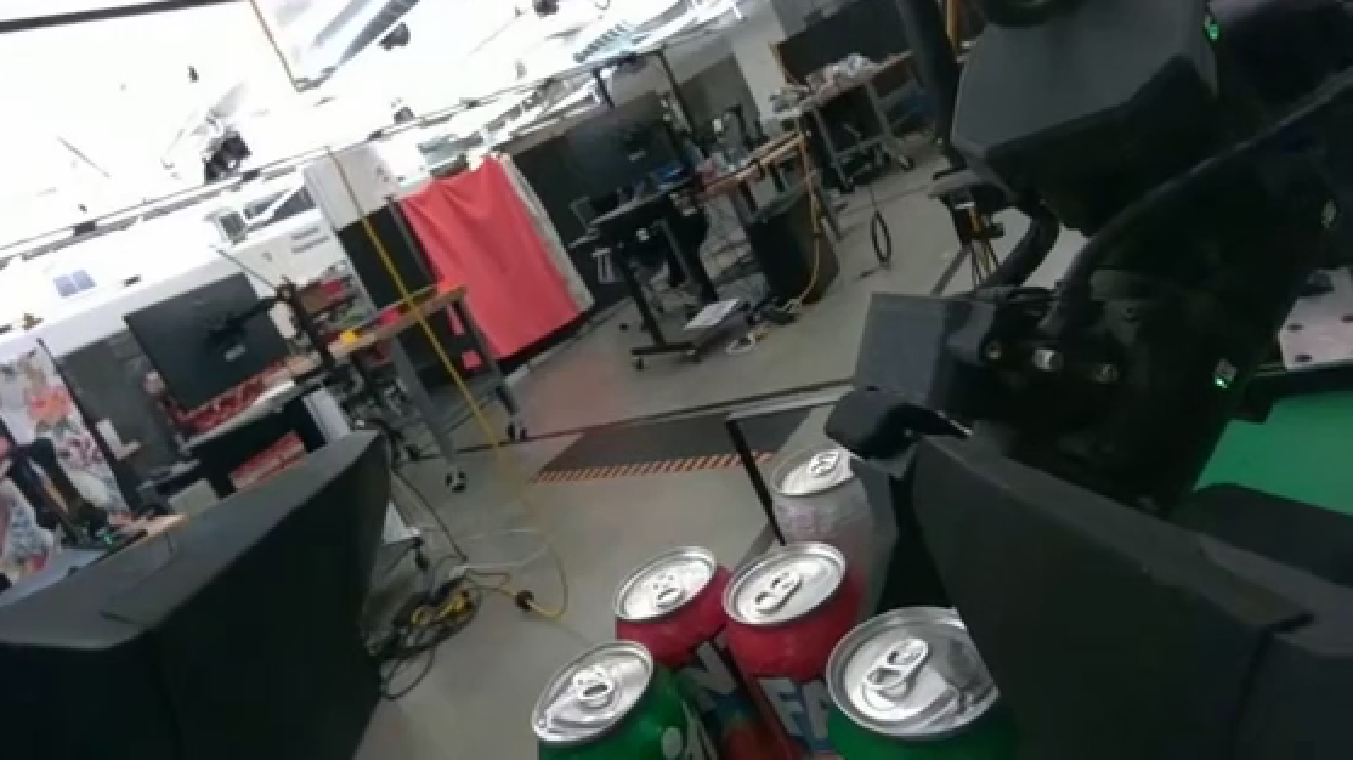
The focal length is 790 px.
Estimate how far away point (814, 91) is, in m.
5.02
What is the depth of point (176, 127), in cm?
464.2
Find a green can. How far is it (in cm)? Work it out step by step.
Position in the image: (610, 712)
Opposite edges: (538, 700), (686, 700)
Size in the image = 686 - 538 = 148 px
True size: about 6.0 cm
Distance from the camera = focal length * true size / size in the image = 790 * 6.0 / 148 = 32.0 cm
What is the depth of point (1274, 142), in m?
0.22
